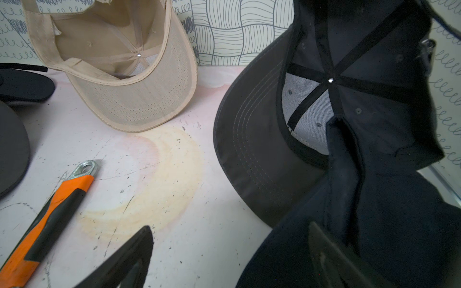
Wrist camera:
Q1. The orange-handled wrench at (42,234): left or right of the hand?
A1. left

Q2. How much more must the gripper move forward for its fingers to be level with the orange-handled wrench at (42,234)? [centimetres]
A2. approx. 3.2 cm

